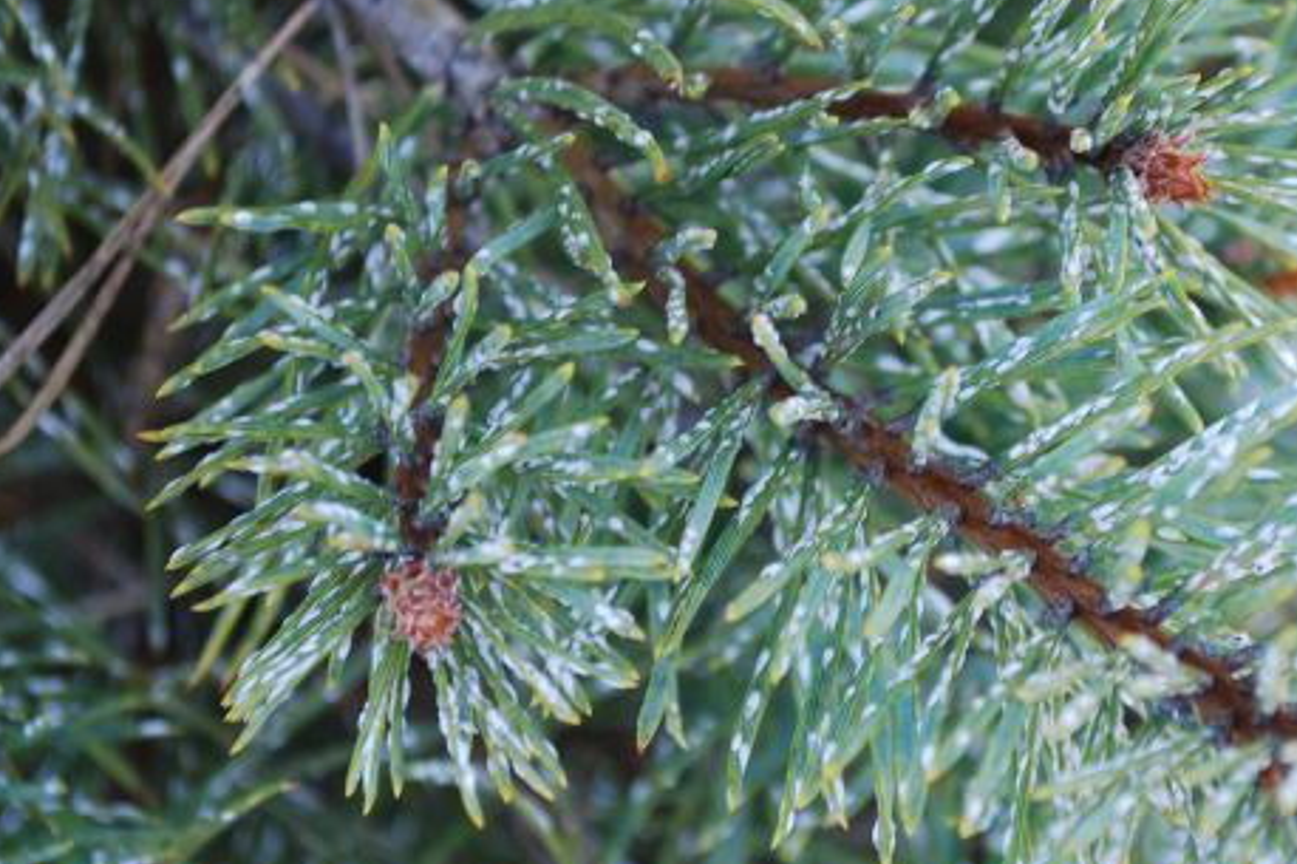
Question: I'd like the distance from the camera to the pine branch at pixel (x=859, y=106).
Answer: approximately 0.223 metres

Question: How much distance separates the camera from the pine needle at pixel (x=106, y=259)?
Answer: approximately 0.235 metres

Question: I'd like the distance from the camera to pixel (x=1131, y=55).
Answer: approximately 0.214 metres

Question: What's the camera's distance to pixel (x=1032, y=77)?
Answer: approximately 0.221 metres

